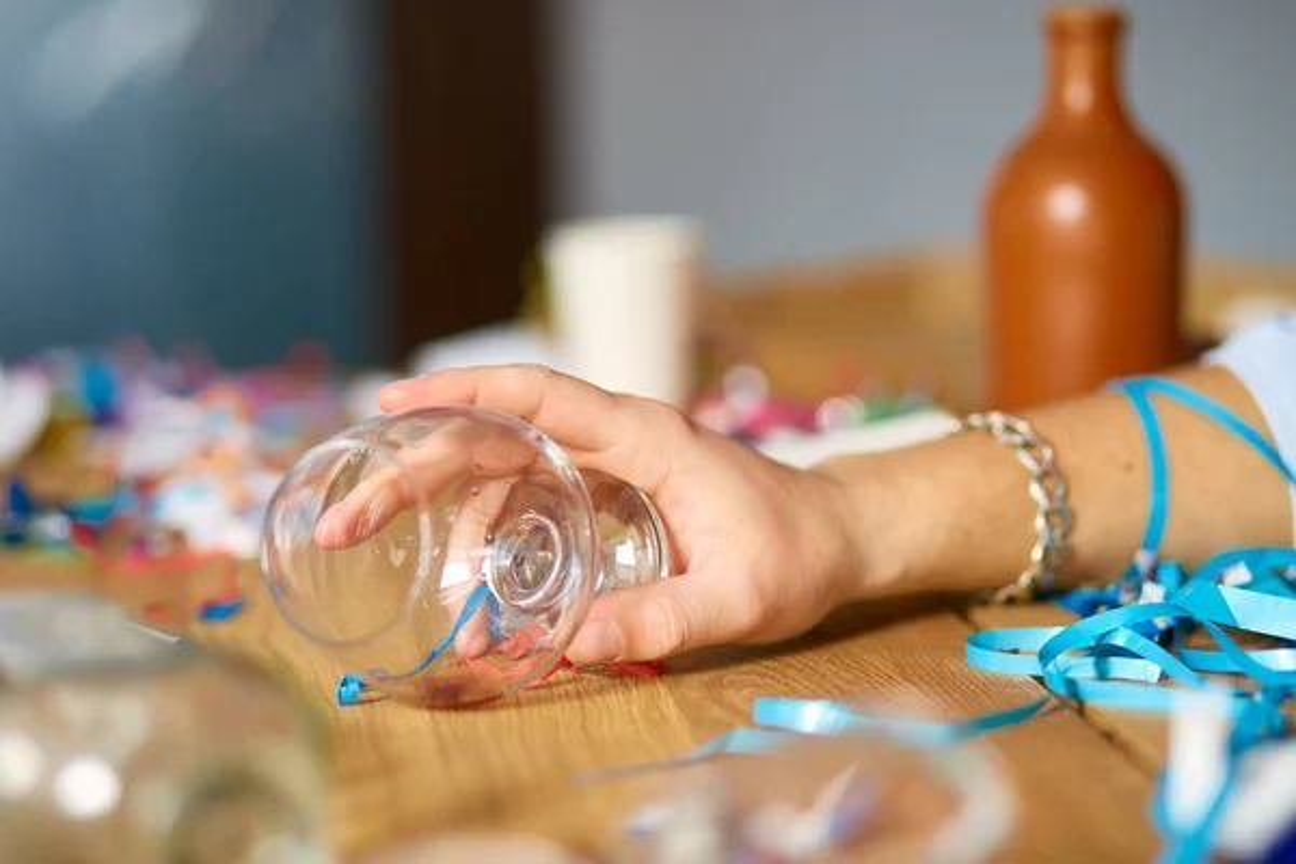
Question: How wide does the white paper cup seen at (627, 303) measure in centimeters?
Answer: ~8.3 cm

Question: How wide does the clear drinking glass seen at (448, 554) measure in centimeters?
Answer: ~8.2 cm

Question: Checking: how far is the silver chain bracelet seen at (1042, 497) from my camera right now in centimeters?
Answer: ~79.5 cm

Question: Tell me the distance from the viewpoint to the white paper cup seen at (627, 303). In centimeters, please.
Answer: ~112.1 cm

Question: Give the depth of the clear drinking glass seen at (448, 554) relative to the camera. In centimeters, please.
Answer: ~68.1 cm

